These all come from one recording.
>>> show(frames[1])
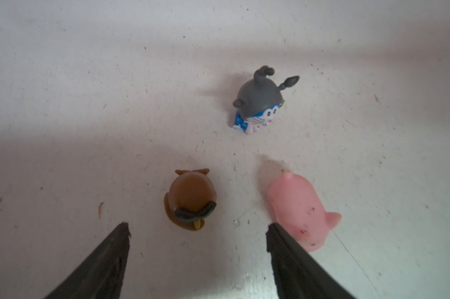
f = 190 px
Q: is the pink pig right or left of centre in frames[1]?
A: Right
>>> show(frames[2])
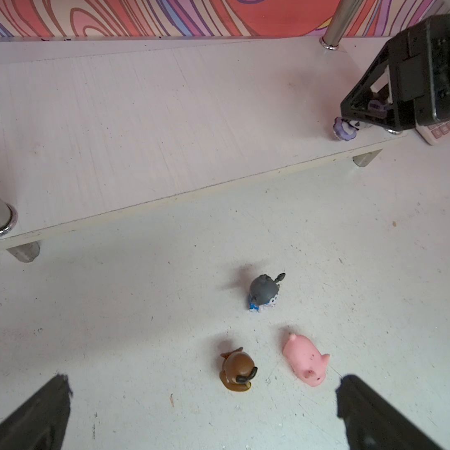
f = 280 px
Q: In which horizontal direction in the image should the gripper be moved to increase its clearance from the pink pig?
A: Left
